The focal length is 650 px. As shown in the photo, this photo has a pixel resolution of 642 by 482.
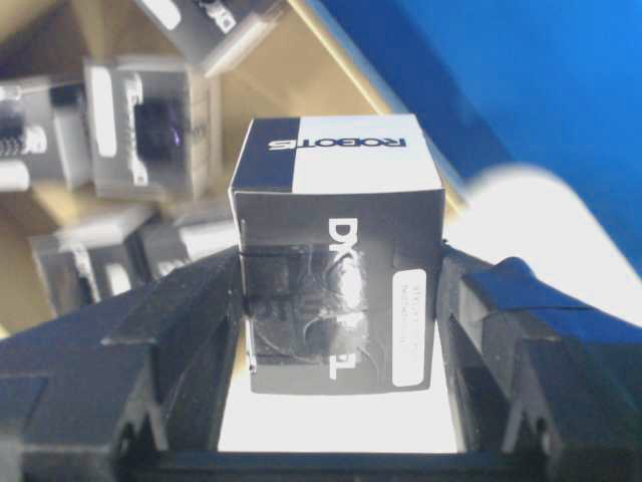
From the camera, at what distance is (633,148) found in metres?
0.333

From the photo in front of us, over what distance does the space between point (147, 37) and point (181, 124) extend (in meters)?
0.063

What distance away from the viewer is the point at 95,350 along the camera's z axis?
8.8cm

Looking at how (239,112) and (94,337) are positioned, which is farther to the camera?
(239,112)

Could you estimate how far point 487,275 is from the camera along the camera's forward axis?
0.416ft

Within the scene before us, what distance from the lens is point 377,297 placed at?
0.493 feet

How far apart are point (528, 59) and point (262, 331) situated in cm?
23.7

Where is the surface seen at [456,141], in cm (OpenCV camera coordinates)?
(7.3, -5.7, 34.2)

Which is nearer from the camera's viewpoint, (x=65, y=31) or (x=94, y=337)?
(x=94, y=337)

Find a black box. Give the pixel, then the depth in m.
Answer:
(340, 252), 0.145 m

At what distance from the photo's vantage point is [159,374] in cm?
9.5

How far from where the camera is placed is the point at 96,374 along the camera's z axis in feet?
0.269

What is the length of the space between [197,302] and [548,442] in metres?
0.060

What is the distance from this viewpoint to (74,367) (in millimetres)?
83

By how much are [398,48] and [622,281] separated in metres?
0.173

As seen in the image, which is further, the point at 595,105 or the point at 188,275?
the point at 595,105

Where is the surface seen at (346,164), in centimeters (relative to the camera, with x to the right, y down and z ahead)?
(0.7, -2.0, 14.9)

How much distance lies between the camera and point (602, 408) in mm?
78
